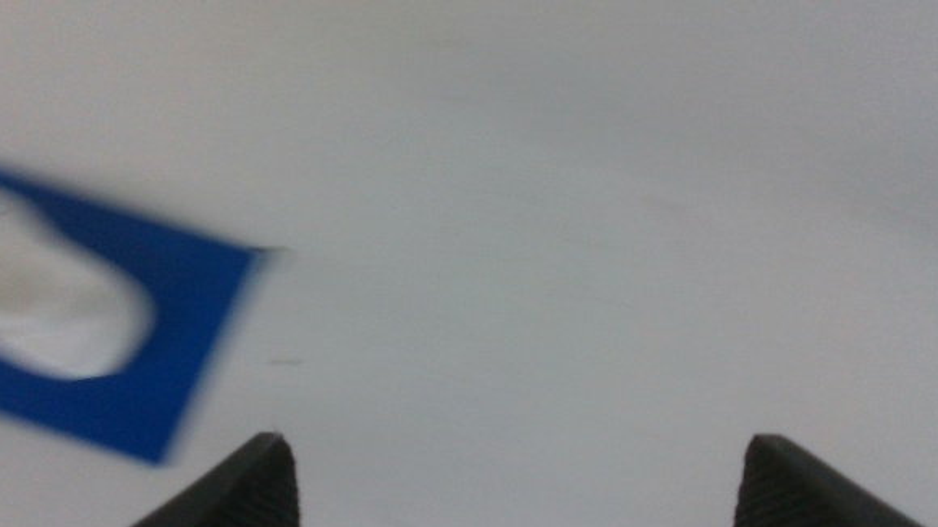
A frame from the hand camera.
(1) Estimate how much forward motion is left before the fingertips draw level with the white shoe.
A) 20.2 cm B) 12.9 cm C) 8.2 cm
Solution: A
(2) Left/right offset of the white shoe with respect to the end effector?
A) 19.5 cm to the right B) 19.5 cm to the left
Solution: B
